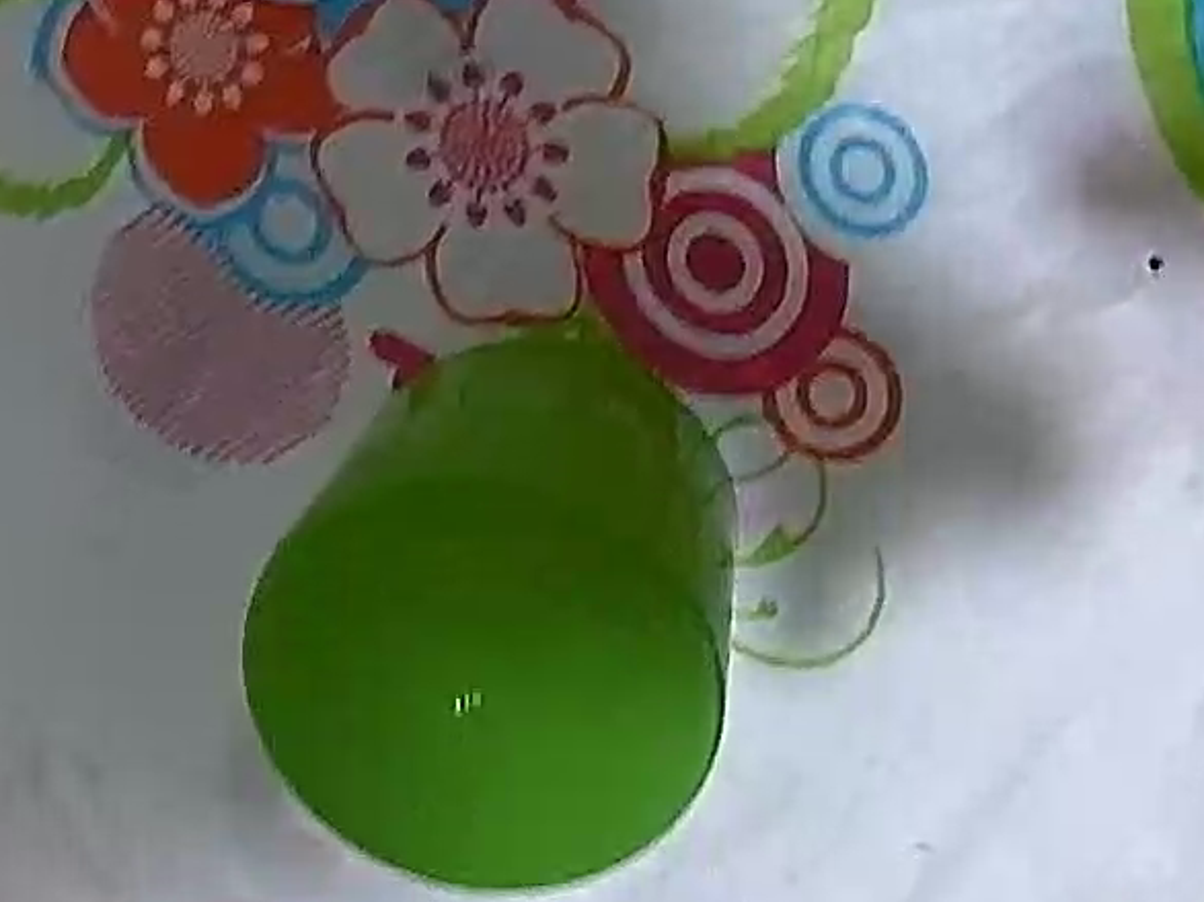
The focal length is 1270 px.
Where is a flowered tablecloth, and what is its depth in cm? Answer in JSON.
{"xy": [956, 467], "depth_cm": 14.8}
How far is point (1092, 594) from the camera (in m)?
0.151
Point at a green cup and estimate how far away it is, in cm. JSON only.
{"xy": [494, 631], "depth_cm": 12.1}
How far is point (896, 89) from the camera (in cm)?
13.0
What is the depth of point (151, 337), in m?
0.163
